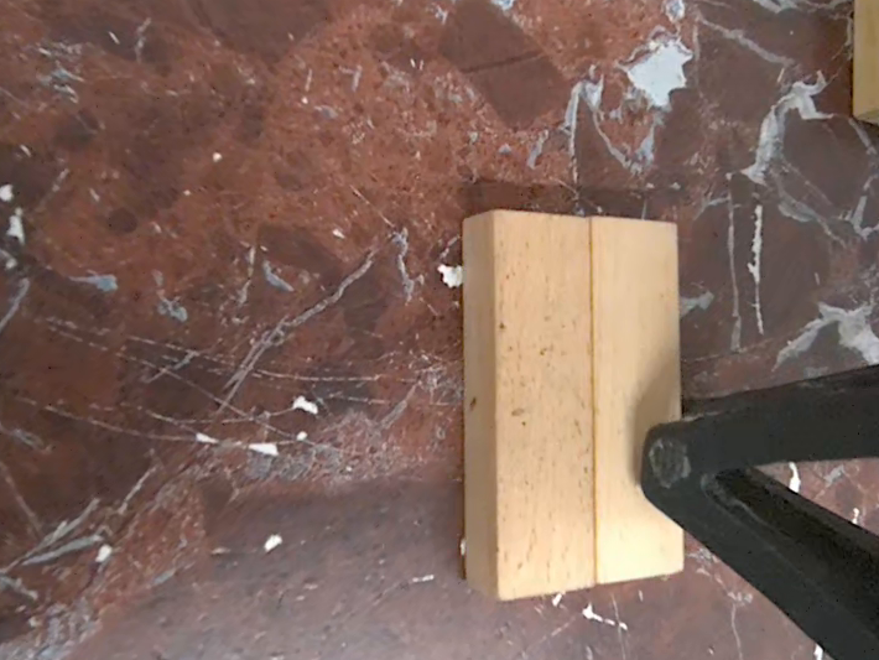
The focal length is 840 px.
1. Please work out how wide the plank @ column 525, row 276 is. Tell me briefly.
Around 28 millimetres, I'd say.
